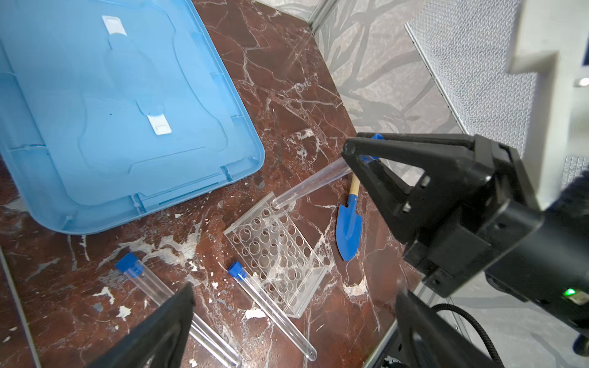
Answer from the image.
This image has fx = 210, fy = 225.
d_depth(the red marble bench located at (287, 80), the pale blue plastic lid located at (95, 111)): 8.9 inches
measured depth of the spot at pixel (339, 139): 19.2 inches
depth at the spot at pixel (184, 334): 3.5 inches
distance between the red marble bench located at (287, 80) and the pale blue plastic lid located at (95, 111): 13.1 inches
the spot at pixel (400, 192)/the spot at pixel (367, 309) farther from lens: the spot at pixel (367, 309)
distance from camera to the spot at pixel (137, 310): 7.8 inches
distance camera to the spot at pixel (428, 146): 5.1 inches
